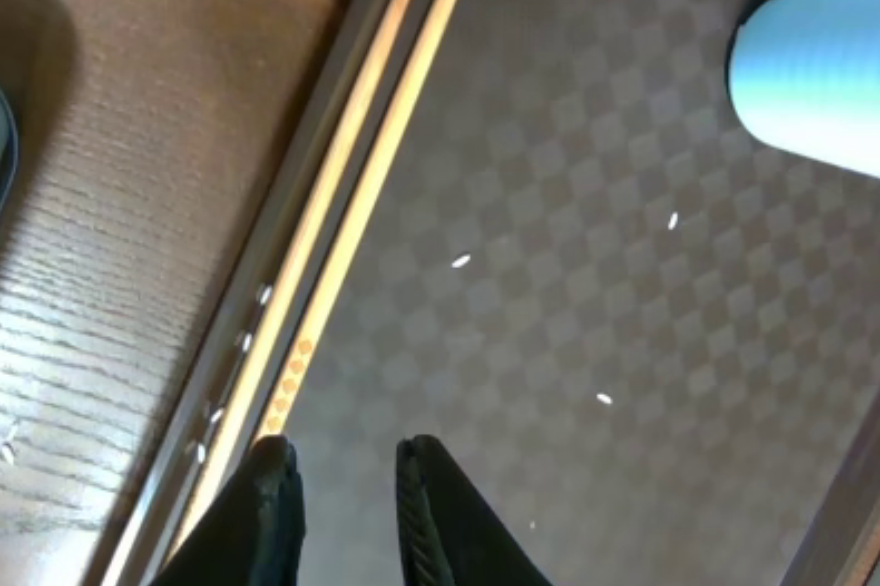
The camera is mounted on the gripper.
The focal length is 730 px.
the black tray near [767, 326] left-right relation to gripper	Right
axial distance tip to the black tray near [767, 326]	17.3 cm
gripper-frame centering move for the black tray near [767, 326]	Right: 17.1 cm, then down: 9.7 cm
